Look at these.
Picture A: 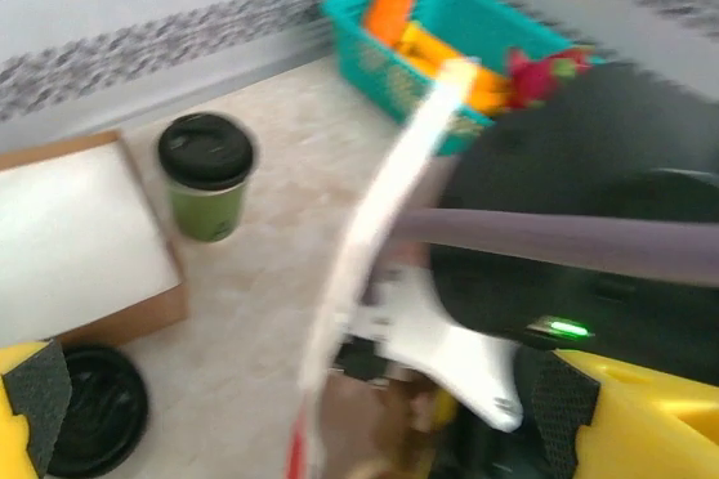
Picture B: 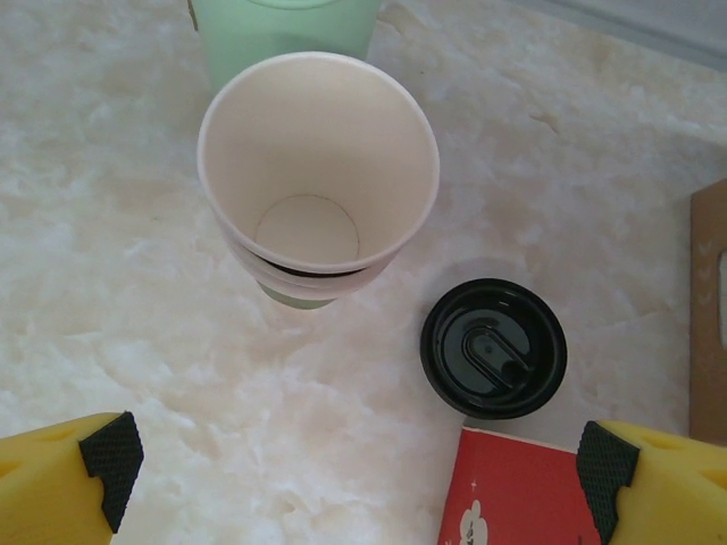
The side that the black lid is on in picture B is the right.
